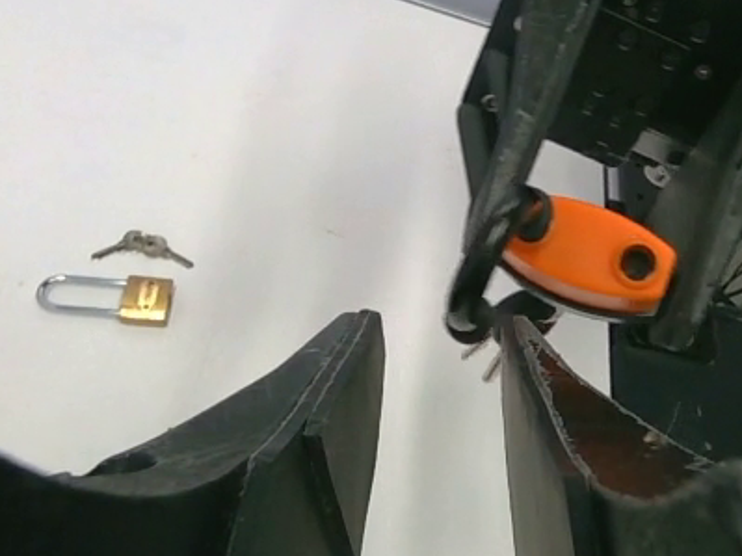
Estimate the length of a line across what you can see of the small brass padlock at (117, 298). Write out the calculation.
True size ≈ 7.8 cm
Edge pixels: (38, 291), (171, 303)
Apparent size = √((171 - 38)² + (303 - 291)²) = 134 px
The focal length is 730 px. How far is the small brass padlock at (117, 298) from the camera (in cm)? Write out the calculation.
Distance = focal length × true size / apparent size = 730 × 7.8 / 134 = 42.5 cm
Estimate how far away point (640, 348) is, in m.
0.54
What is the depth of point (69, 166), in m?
0.48
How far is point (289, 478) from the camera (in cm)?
7.6
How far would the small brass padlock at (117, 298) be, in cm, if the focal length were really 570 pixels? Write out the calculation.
Distance = focal length × true size / apparent size = 570 × 7.8 / 134 = 33.2 cm
